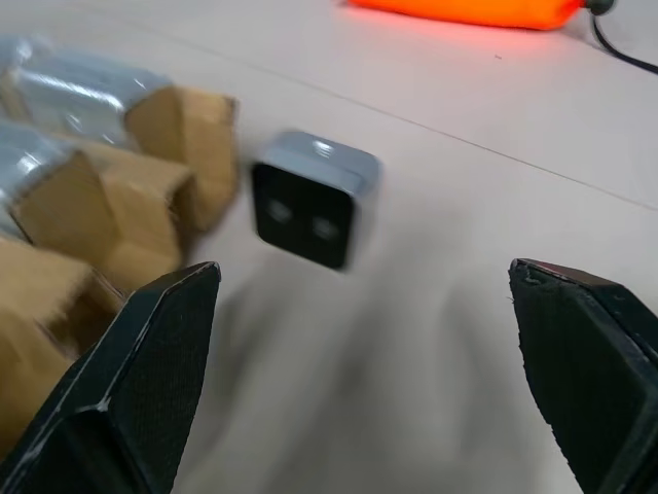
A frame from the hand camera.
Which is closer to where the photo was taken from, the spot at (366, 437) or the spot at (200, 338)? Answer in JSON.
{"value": "spot at (200, 338)"}
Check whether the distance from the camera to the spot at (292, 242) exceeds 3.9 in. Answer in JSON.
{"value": true}
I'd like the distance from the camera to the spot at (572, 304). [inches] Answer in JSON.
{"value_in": 2.9}
